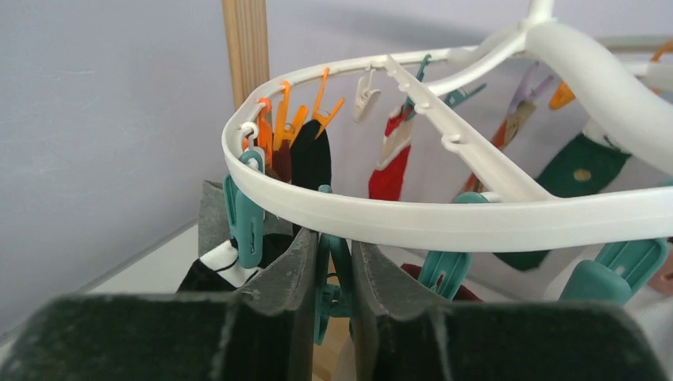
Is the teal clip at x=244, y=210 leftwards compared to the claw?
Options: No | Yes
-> Yes
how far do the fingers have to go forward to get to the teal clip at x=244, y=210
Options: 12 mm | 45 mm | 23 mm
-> 23 mm
